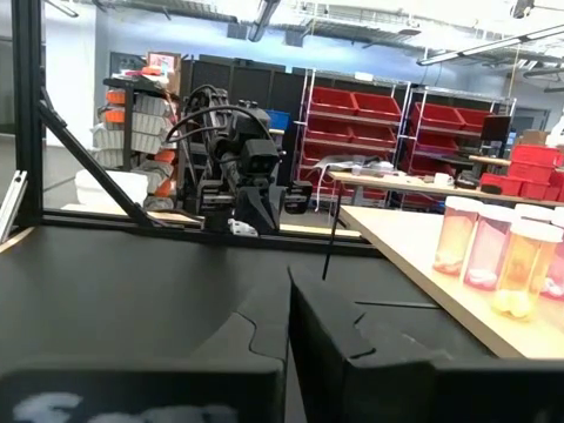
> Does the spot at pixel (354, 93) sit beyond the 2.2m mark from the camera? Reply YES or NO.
YES
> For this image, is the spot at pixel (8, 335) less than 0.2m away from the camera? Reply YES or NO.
NO
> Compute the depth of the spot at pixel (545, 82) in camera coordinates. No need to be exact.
The camera is 5.1m from the spot at pixel (545, 82).
